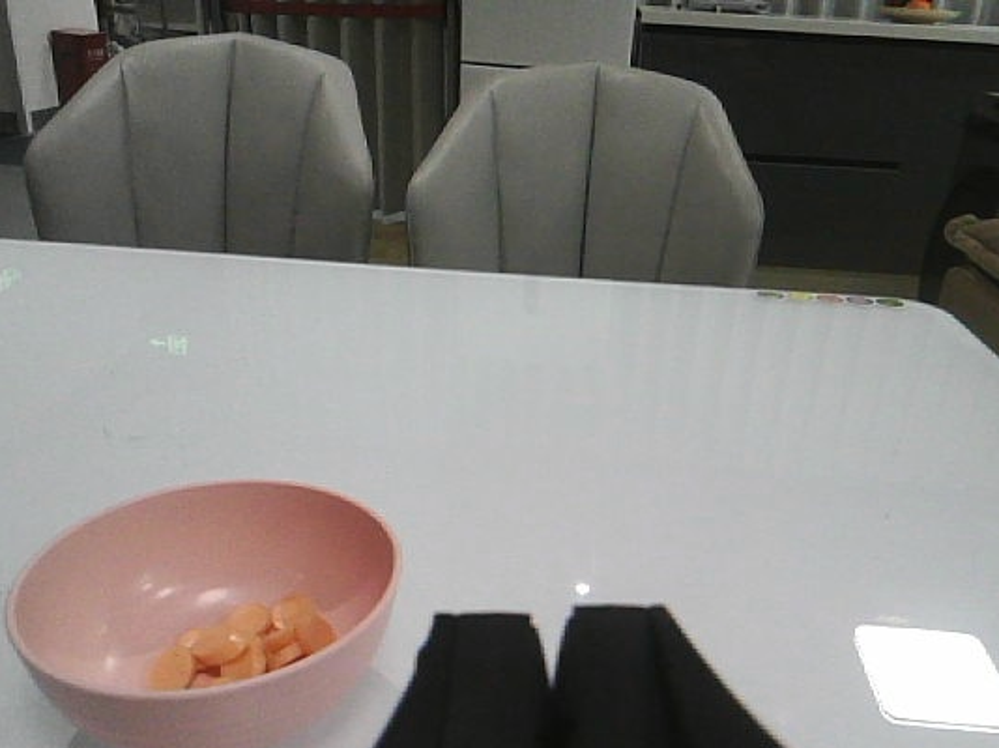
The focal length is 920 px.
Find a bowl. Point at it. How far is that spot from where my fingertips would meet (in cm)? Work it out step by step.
Where the fingertips would meet: at (553, 680), depth ≈ 11.7 cm
Bowl: at (163, 565), depth ≈ 37.3 cm
Ahead = object depth − fingertip depth = 37.3 − 11.7 = 25.6 cm
Right of the fingertips ≈ -15.0 cm
Down from the fingertips ≈ 2.4 cm
Total distance = √(ahead² + right² + down²) = √(25.6² + (-15.0)² + 2.4²) = 29.8 cm
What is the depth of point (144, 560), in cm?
36.9
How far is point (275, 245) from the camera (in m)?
1.350
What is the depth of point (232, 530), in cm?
38.8
